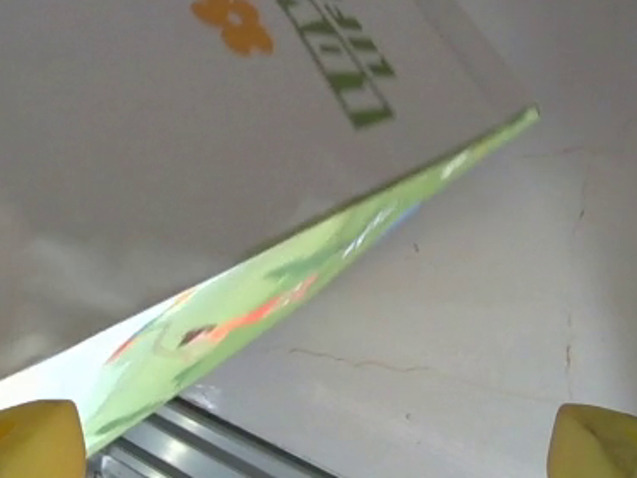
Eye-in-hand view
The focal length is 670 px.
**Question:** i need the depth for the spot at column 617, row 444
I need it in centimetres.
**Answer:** 8.0 cm.

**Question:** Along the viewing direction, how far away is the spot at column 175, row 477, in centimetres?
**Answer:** 49.4 cm.

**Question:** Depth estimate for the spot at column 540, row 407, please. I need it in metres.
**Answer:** 0.367 m.

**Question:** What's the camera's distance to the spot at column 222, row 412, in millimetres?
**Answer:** 473 mm.

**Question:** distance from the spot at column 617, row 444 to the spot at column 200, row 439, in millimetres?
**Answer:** 436 mm.

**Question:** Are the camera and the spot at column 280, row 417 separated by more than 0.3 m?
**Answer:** Yep.

